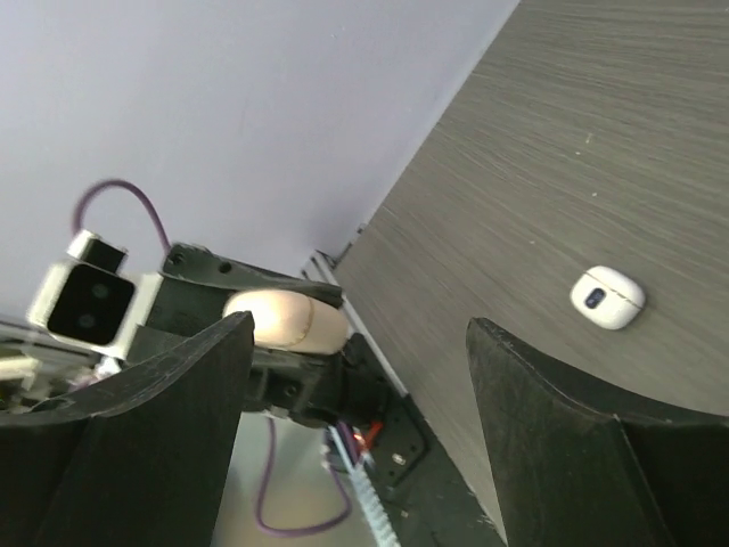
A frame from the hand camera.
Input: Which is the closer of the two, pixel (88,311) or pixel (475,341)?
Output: Pixel (475,341)
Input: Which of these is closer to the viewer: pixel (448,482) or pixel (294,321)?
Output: Pixel (294,321)
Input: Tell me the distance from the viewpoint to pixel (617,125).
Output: 429 millimeters
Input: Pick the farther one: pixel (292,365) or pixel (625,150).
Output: Pixel (625,150)
